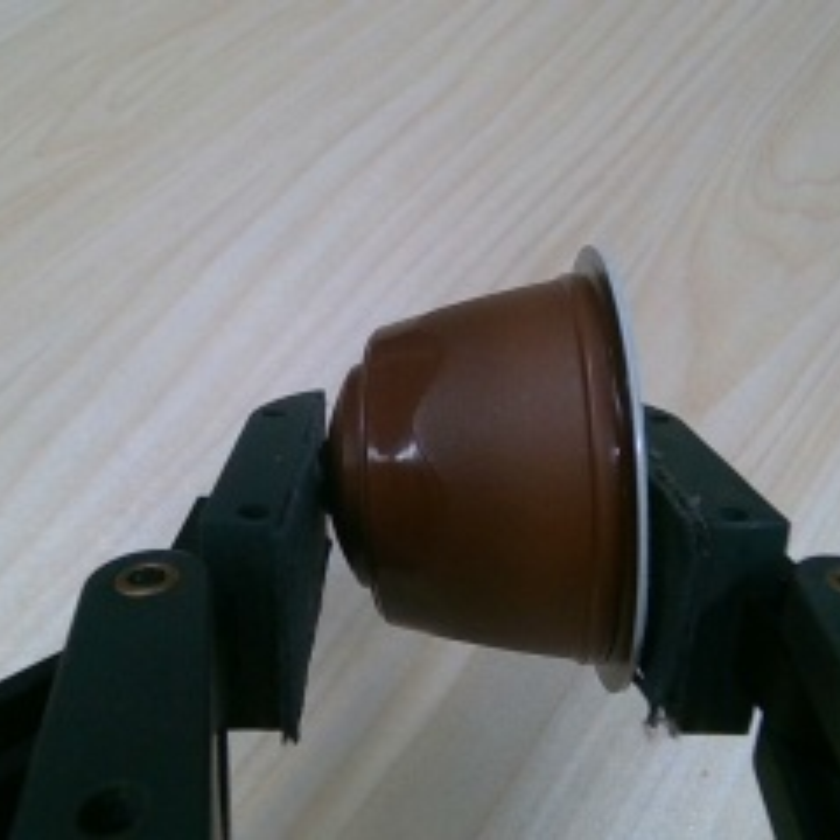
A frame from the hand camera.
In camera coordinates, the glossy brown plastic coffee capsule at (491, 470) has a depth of 84 mm.
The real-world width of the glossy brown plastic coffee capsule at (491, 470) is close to 36 mm.
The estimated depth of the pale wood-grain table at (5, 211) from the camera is 211 mm.
